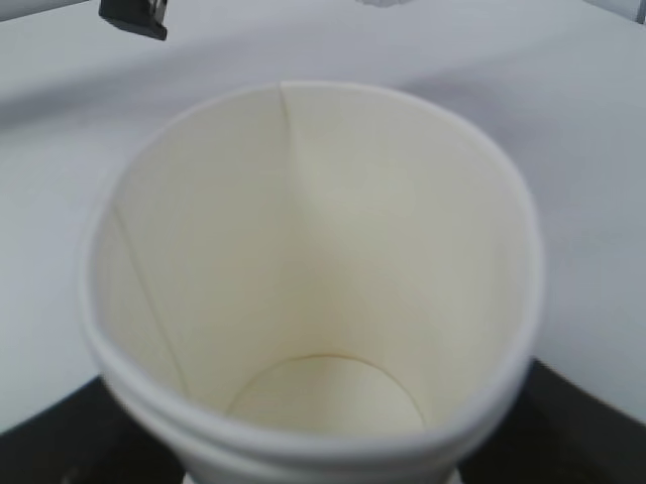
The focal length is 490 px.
> Please estimate how far the surface at (589, 401) lies from the surface at (415, 111). Measure in mm. Number only.
54
> Not the pixel distance, the real one: how far is the surface at (412, 68) from the surface at (140, 277), in mm? Number only.
339
> From the camera's point of view, is the surface at (412, 68) or the surface at (140, 277) farther away?
surface at (412, 68)
> Estimate depth: the surface at (113, 125). Measure in mm. Number only.
380
> Quick one: depth of the surface at (589, 401), in mm? Number only.
74
